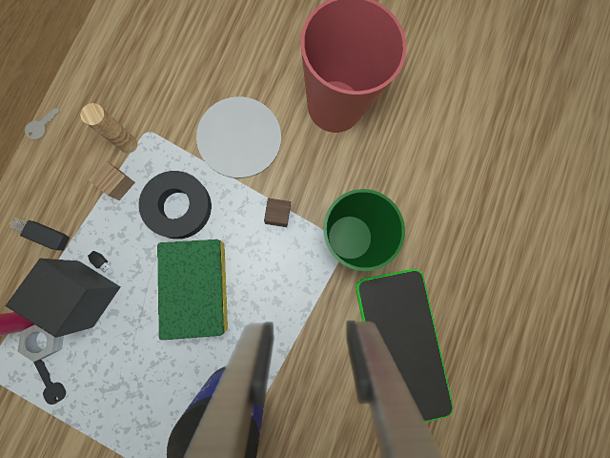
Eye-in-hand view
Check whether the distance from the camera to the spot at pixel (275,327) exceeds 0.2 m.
yes

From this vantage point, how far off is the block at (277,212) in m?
0.374

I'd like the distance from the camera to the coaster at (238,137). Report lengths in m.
0.403

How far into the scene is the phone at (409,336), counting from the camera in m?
0.382

